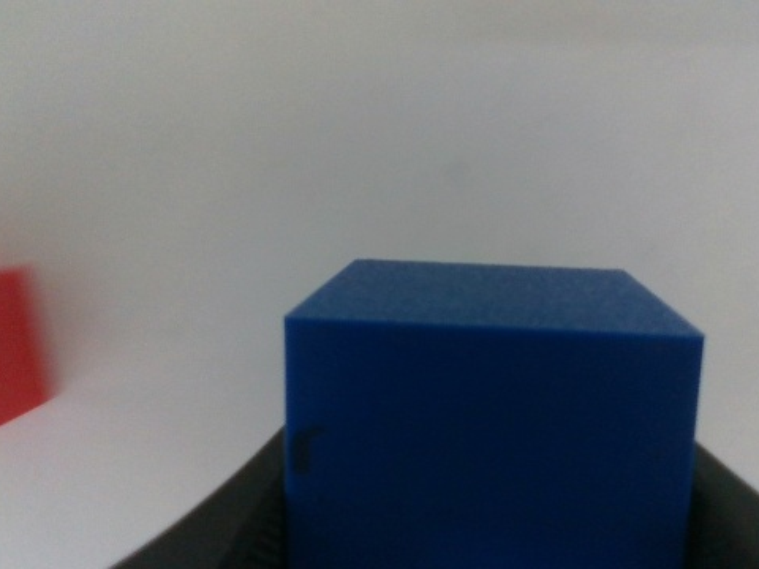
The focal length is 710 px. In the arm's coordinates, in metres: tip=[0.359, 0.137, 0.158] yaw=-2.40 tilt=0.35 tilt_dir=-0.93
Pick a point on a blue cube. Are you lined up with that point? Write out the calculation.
Blue cube: at (484, 427)
Where the gripper would land: (471, 481)
Offset right in the picture ≈ 0.000 m
Offset up in the picture ≈ 0.013 m
Picture right, in the arm's axes = (cos(yaw), sin(yaw)) = (cos(-2.40), sin(-2.40)) = (-0.737, -0.675)
Picture up, in the arm's axes = (-sin(yaw), cos(yaw)) = (0.675, -0.737)
Move = offset right · picture right + offset up · picture up = 0.000 · (-0.737, -0.675) + 0.013 · (0.675, -0.737) = (0.009, -0.010) m
Target = tip + move = (0.359, 0.137) + (0.009, -0.010) = (0.368, 0.127) m
Distance to move = √(0.009² + (-0.010)²) = 0.013 m
Lined up (within 0.02 m)? 0.013 < 0.02, so yes
